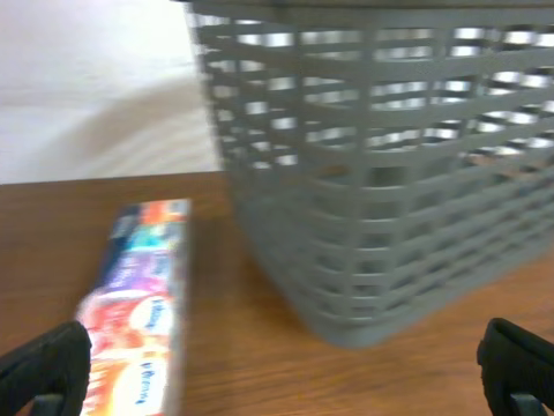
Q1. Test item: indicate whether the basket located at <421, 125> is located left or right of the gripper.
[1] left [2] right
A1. [2]

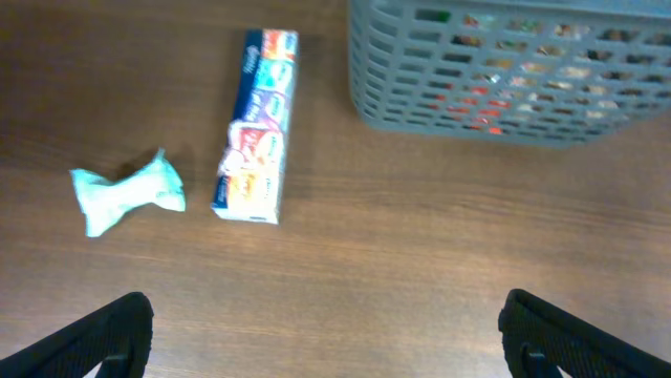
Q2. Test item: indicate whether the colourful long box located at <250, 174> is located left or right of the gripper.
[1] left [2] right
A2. [1]

